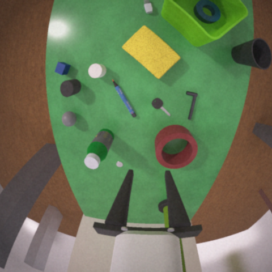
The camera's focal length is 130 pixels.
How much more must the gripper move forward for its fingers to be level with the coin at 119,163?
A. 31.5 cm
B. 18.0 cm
B
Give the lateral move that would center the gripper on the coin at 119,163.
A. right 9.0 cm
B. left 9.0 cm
B
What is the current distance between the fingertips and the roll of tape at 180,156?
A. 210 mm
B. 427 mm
A
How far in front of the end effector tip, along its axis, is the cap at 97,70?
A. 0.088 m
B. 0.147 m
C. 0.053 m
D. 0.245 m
B
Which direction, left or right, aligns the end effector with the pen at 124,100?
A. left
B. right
A
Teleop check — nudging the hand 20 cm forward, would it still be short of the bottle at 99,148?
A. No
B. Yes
A
